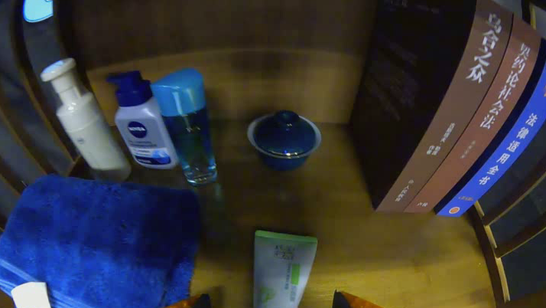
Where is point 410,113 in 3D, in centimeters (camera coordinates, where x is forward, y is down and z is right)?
(18.4, -4.3, 11.2)

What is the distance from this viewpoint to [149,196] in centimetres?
17.6

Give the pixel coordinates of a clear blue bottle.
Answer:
[186, 125]

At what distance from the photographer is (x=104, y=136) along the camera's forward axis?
21.7 cm

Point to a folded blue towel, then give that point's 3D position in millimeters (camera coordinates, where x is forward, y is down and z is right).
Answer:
(100, 254), at (131, 73, -122)

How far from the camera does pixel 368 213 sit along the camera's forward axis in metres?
0.238

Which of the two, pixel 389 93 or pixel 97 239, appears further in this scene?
pixel 389 93

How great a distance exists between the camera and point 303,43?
0.867ft

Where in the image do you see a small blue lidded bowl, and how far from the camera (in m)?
[284,138], 0.247 m

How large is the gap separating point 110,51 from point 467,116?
383 mm

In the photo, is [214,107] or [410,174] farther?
[214,107]

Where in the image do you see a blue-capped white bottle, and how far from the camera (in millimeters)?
[141,120], 216 millimeters

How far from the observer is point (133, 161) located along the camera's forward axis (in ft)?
0.932

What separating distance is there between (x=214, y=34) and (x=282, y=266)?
0.930ft

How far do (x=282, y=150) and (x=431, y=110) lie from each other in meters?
0.142

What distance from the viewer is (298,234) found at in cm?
21.9

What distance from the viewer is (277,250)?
0.197 meters

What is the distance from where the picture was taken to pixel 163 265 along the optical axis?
13.9 centimetres

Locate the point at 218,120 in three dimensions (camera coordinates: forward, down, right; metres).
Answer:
(0.350, -0.056, -0.077)

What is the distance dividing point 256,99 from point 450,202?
0.275 metres

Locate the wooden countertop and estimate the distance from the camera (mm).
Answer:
(390, 259), 196 mm

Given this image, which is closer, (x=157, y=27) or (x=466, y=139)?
(x=466, y=139)

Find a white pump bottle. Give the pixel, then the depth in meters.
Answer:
[84, 116], 0.186 meters
